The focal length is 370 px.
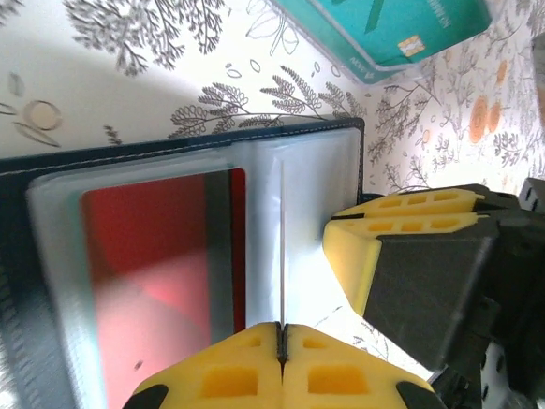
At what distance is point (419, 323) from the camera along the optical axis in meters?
0.132

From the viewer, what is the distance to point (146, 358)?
12.0cm

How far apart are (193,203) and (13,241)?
5.0 cm

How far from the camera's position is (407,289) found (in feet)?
0.427

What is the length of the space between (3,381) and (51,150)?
0.064 metres

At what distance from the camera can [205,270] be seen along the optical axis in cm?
13.1

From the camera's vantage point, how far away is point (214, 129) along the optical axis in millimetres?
127

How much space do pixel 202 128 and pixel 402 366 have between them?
10.75 inches

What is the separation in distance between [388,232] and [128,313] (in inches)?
3.71

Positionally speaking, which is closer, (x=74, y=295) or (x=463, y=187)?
(x=74, y=295)

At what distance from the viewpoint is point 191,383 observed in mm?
64

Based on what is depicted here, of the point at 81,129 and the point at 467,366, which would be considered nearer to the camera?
the point at 81,129

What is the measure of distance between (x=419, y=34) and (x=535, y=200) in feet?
0.263

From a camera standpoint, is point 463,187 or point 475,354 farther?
point 463,187

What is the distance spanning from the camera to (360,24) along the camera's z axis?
0.141 meters

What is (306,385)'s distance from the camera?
6.3 cm

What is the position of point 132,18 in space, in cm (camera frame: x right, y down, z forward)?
(-3.9, -5.2, 10.1)

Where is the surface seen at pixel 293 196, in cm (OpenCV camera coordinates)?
(0.9, -0.3, 15.3)

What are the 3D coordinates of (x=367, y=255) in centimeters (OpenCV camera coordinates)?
(3.5, 1.9, 13.4)

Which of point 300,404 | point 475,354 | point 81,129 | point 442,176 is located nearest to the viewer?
point 300,404

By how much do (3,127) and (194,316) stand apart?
3.24 inches

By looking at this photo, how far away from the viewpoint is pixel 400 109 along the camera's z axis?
21.1 cm

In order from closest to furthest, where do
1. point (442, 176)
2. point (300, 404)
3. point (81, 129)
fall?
1. point (300, 404)
2. point (81, 129)
3. point (442, 176)
